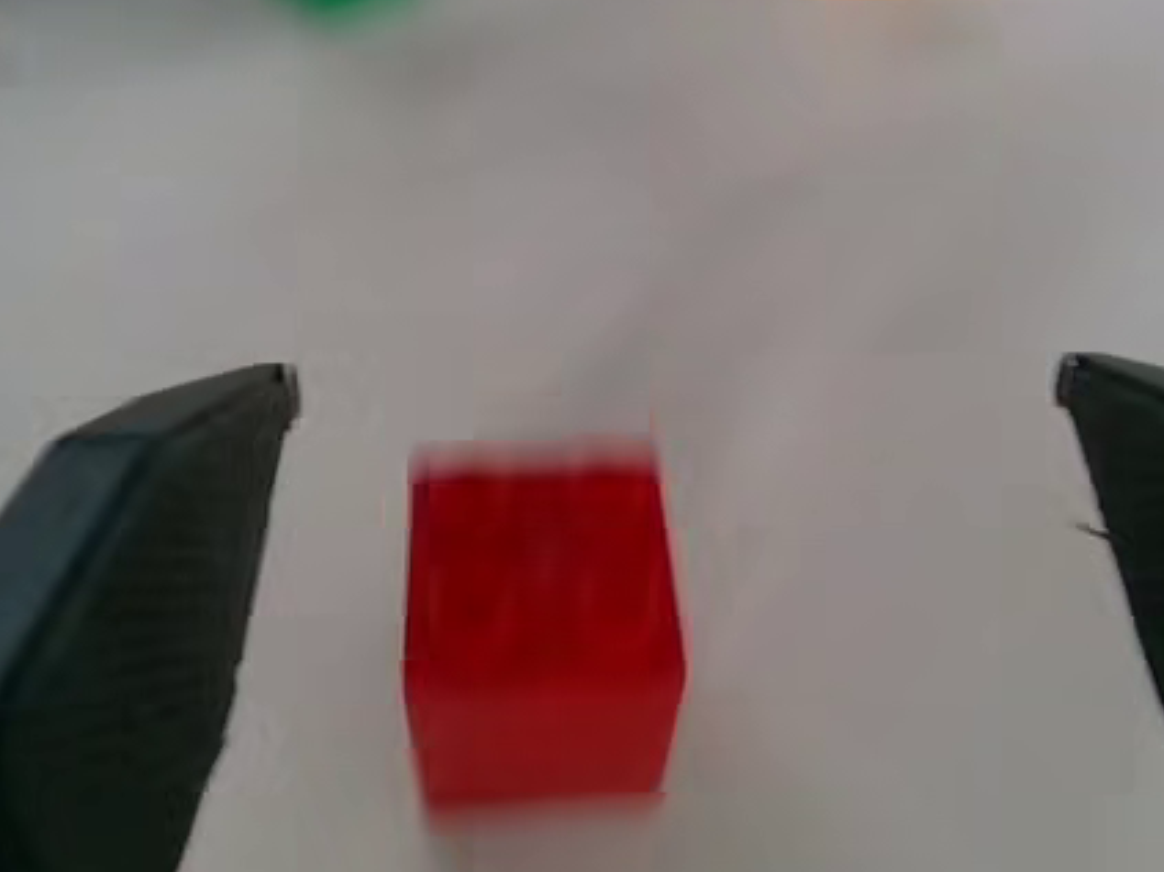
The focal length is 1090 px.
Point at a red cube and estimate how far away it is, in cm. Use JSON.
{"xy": [543, 617], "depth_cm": 12.2}
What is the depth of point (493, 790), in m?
0.131
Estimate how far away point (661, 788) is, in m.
0.144
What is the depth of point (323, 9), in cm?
27.8
